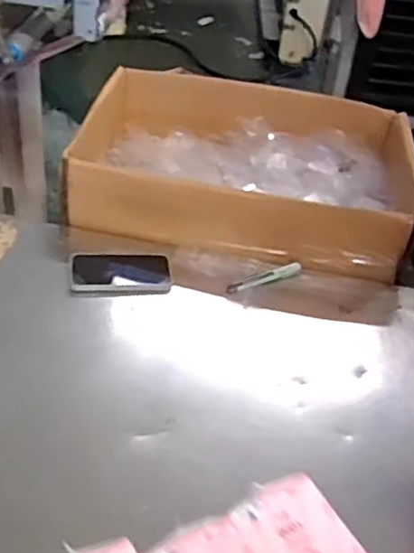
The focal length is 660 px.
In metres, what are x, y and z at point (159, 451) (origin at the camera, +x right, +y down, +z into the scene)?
(-0.055, 0.199, 0.753)

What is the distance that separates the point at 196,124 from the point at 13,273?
573 mm

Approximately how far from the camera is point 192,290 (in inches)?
38.43

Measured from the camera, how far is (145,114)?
131.5 cm

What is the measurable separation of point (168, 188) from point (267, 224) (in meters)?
0.165

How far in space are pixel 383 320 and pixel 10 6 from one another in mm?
963

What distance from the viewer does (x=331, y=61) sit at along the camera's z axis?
6.695 ft

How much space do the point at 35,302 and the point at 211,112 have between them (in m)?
0.627

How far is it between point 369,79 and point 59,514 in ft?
5.605

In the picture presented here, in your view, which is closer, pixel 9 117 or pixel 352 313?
pixel 352 313

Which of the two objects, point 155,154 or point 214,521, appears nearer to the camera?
point 214,521

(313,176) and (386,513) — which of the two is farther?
(313,176)

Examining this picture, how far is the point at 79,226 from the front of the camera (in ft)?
3.481

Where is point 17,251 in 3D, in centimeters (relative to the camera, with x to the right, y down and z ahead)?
(-28.7, -3.8, 98.6)

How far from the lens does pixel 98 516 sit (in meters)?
0.682

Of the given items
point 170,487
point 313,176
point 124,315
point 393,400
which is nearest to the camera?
point 170,487

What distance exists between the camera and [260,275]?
101.8 cm

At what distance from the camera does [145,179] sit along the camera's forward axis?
1.027 m

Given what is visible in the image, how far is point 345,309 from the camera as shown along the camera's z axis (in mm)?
1009

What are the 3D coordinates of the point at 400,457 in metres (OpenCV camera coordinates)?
(0.229, 0.214, 0.791)

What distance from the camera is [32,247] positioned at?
99.6cm

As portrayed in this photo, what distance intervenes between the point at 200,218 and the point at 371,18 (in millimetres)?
1060

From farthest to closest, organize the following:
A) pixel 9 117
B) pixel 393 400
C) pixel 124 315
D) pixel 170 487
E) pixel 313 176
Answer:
1. pixel 9 117
2. pixel 313 176
3. pixel 124 315
4. pixel 393 400
5. pixel 170 487
